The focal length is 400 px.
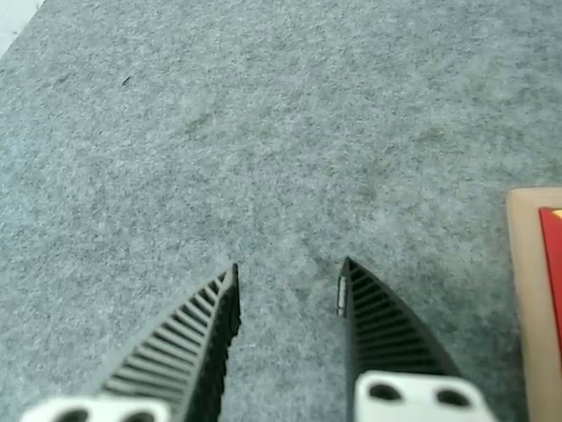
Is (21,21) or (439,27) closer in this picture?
(439,27)

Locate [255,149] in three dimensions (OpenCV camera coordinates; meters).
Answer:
(-0.015, -0.037, 0.219)

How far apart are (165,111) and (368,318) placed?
209mm

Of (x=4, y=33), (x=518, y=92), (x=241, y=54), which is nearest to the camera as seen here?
(x=518, y=92)

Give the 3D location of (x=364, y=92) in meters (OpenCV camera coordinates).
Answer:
(0.044, -0.066, 0.213)

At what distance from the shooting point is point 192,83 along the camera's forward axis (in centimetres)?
25.9

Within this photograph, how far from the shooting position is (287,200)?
19.7 centimetres

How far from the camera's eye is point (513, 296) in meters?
0.149

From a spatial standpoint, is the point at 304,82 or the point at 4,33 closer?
the point at 304,82

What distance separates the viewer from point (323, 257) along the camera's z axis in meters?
0.179

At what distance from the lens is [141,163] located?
23.8 cm

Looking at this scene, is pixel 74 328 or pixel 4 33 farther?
pixel 4 33

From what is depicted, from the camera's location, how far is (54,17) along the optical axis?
36.0cm

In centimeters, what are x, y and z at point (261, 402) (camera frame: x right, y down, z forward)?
(-0.9, 7.4, 15.7)

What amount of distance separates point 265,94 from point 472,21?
4.71 inches

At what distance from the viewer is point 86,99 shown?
0.930 feet

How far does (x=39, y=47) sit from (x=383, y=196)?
0.329 m

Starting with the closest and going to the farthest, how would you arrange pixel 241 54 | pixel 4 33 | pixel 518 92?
pixel 518 92 → pixel 241 54 → pixel 4 33

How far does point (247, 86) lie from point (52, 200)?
0.139 m

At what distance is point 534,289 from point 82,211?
0.228 m

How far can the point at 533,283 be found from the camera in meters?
0.142

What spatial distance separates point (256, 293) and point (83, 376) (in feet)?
0.303

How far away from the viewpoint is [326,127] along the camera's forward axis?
8.35 inches
